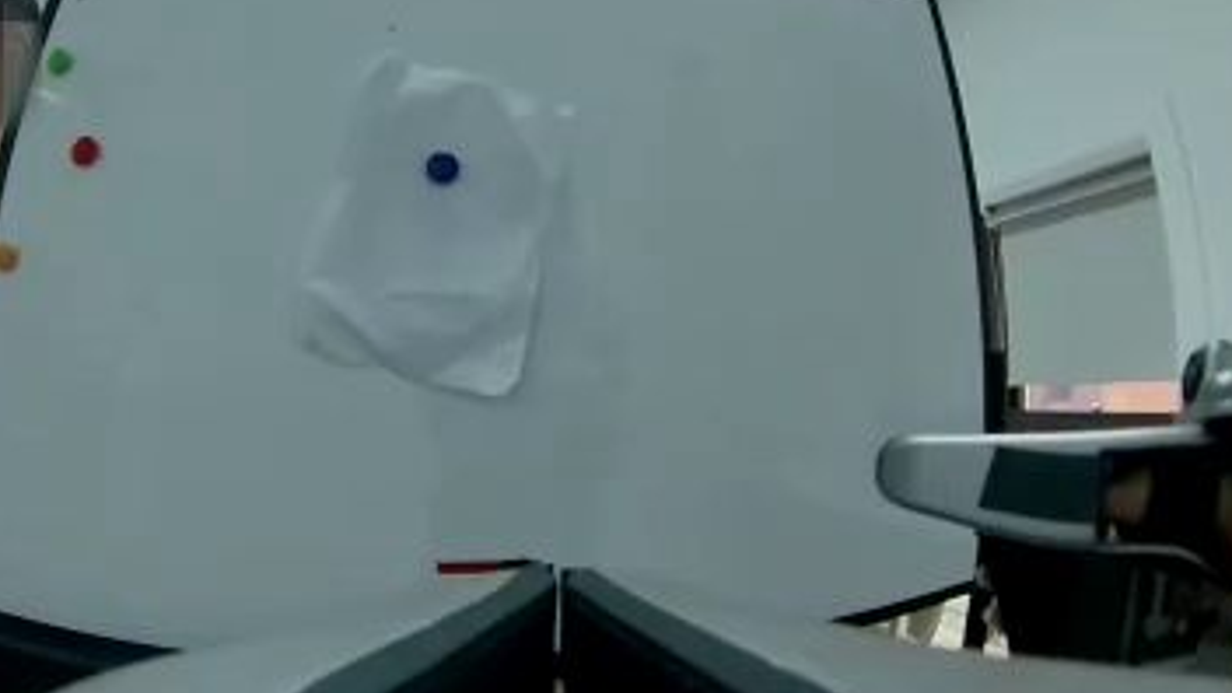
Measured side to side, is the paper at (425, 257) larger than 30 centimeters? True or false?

false

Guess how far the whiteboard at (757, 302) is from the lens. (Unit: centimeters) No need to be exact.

Its depth is about 52 centimeters.

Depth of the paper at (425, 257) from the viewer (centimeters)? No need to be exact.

Somewhere near 47 centimeters.

